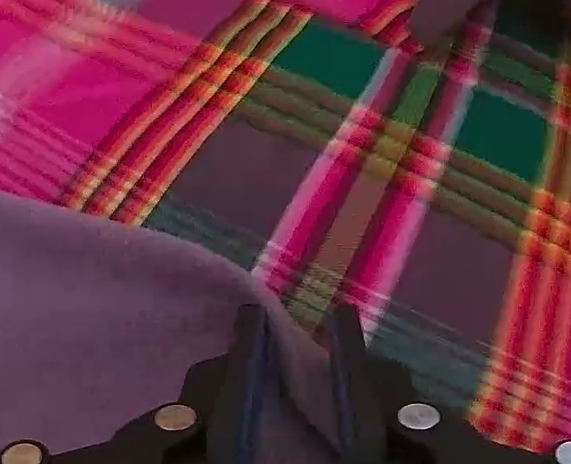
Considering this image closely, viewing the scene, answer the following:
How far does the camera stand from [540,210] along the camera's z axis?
0.544 ft

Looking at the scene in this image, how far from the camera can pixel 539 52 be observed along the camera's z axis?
20.5cm

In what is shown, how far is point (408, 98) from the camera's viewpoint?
18.6 centimetres

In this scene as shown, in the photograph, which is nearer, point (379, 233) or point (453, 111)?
point (379, 233)

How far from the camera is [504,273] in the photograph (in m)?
0.154

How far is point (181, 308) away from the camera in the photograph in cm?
13.6

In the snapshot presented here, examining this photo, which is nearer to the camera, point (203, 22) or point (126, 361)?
point (126, 361)

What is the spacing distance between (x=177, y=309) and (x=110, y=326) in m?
0.019

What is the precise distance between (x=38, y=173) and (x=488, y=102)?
0.567 ft

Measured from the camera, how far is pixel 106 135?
0.553ft

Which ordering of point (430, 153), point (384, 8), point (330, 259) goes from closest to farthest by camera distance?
1. point (330, 259)
2. point (430, 153)
3. point (384, 8)

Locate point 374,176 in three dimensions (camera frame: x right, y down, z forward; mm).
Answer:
(30, -19, 168)

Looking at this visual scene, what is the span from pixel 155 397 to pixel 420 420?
0.074m

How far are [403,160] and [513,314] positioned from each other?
0.065 meters

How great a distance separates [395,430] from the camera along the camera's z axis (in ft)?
0.246

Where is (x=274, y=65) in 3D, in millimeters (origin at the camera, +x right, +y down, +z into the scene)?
(-4, -64, 190)

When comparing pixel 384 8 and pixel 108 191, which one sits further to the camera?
pixel 384 8

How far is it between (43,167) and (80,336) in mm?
66

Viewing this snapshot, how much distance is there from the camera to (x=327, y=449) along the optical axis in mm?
119

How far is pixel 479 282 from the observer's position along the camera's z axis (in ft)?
0.500

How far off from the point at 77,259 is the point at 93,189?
0.097 ft

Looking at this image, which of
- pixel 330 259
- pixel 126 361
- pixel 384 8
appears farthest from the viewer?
pixel 384 8

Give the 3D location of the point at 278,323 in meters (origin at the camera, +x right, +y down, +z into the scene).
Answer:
(-0.002, 0.023, 0.127)
